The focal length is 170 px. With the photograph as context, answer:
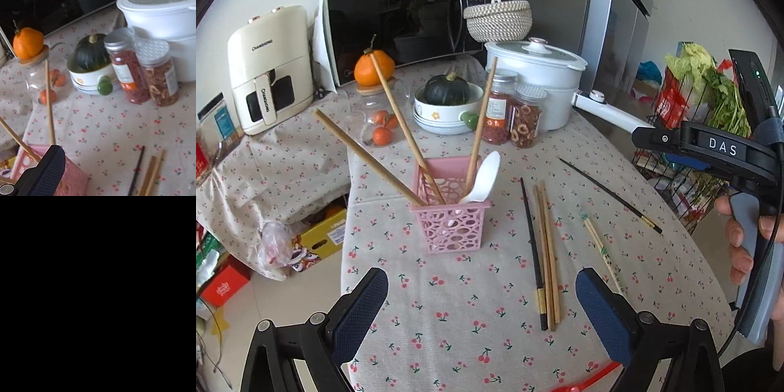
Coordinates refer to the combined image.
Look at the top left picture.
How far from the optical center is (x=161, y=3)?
0.314 meters

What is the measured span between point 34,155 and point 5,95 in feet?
1.405

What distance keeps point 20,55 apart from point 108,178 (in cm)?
34.0

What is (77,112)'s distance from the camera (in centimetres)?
47.3

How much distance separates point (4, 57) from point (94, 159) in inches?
19.63

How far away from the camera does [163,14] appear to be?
0.995ft

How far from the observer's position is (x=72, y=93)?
533mm

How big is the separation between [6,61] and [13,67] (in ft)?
0.173

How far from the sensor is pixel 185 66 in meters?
0.364

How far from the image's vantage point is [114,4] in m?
0.645

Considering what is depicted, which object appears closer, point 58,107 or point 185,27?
point 185,27

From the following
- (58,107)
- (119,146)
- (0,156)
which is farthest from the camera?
(0,156)

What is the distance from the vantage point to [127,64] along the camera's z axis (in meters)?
0.360

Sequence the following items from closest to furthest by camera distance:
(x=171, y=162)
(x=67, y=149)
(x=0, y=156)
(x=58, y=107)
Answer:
1. (x=171, y=162)
2. (x=67, y=149)
3. (x=58, y=107)
4. (x=0, y=156)

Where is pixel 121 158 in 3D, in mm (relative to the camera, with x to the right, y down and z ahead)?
(38, 106, 347)

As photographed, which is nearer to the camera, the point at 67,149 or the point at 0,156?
the point at 67,149

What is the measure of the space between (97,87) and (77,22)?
0.967ft

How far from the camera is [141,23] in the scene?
1.129 feet

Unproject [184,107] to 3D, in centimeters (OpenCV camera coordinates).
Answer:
(16.3, 2.0, 36.7)

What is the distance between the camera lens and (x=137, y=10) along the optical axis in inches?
12.94

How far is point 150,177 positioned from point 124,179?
43mm

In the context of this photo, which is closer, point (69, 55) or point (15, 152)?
point (69, 55)

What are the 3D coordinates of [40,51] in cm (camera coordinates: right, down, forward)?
(-14.2, -11.2, 48.5)
